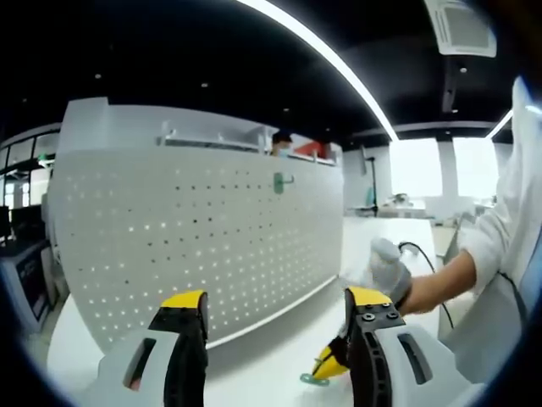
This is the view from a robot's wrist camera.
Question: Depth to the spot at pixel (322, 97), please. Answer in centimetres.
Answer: 282.3

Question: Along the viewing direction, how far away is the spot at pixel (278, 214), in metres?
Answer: 0.377

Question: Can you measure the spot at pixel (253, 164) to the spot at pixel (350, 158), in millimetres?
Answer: 5280

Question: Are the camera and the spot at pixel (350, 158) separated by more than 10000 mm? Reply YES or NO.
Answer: NO

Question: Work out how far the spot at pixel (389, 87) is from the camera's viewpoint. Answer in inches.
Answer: 87.0

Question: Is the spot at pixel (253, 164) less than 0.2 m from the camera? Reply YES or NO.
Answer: NO

